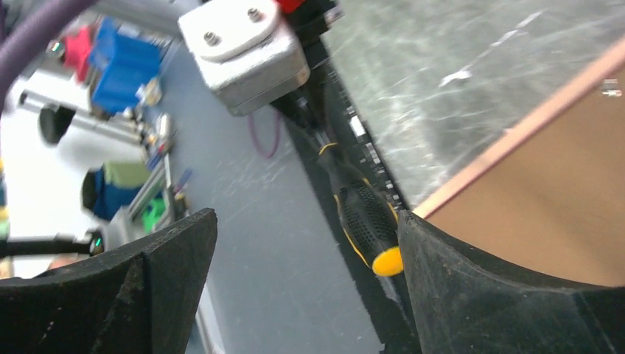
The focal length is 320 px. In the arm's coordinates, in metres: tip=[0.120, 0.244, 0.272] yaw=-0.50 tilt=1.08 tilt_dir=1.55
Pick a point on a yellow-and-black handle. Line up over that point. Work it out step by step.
Yellow-and-black handle: at (368, 215)
Where the gripper would land: (349, 211)
Gap right in the image ≈ 0.011 m
Gap up in the image ≈ -0.002 m
Image right, in the arm's axes = (cos(yaw), sin(yaw)) = (cos(-0.50), sin(-0.50)) = (0.878, -0.479)
Image up, in the arm's axes = (-sin(yaw), cos(yaw)) = (0.479, 0.878)
Move = gap right × image right + gap up × image up = 0.011 × (0.878, -0.479) + (-0.002) × (0.479, 0.878) = (0.009, -0.007) m
Goal = tip + move = (0.120, 0.244) + (0.009, -0.007) = (0.129, 0.237) m
Distance to move = √(0.009² + (-0.007)²) = 0.011 m
Lined up to begin with (within 0.02 m)? 0.011 < 0.02, so yes
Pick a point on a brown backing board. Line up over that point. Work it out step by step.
Brown backing board: at (530, 204)
Where the gripper would land: (349, 211)
Gap right in the image ≈ 0.056 m
Gap up in the image ≈ -0.004 m
Image right, in the arm's axes = (cos(yaw), sin(yaw)) = (cos(-0.50), sin(-0.50)) = (0.878, -0.479)
Image up, in the arm's axes = (-sin(yaw), cos(yaw)) = (0.479, 0.878)
Move = gap right × image right + gap up × image up = 0.056 × (0.878, -0.479) + (-0.004) × (0.479, 0.878) = (0.047, -0.030) m
Goal = tip + move = (0.120, 0.244) + (0.047, -0.030) = (0.167, 0.214) m
Distance to move = √(0.047² + (-0.030)²) = 0.056 m
Lined up to begin with (within 0.02 m)? 0.056 ≥ 0.02, so no
